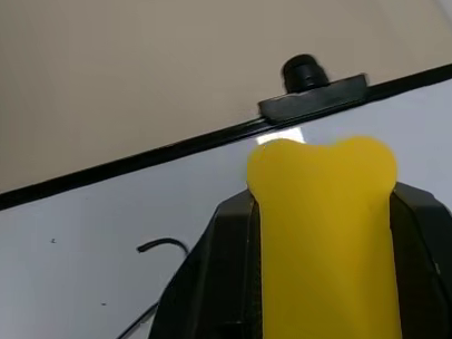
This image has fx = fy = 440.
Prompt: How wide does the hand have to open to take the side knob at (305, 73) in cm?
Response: 1.2 centimetres

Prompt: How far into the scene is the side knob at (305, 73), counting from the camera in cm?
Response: I'd estimate 12.8 centimetres.

